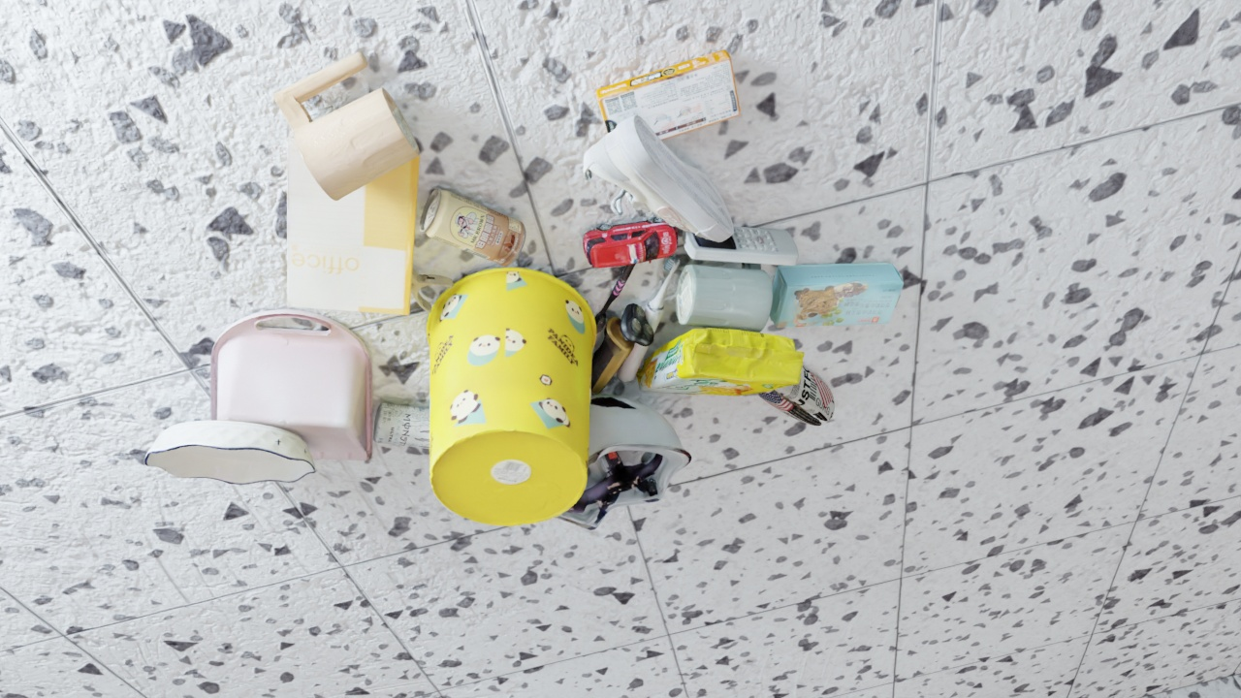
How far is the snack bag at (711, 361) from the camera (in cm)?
121.2
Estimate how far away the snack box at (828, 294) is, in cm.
123.3
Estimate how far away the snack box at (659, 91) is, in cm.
100.6
